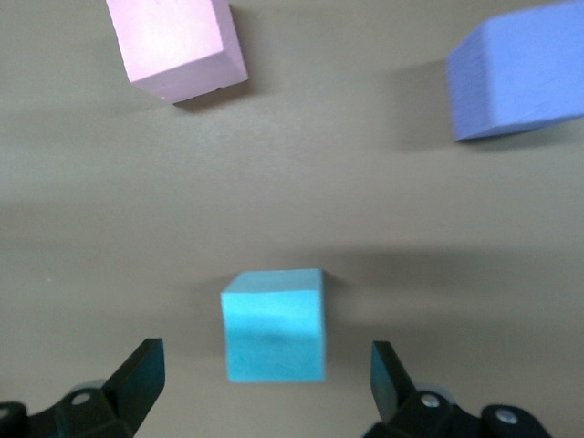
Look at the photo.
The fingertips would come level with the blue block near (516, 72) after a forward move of 5 cm.
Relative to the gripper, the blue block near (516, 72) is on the right.
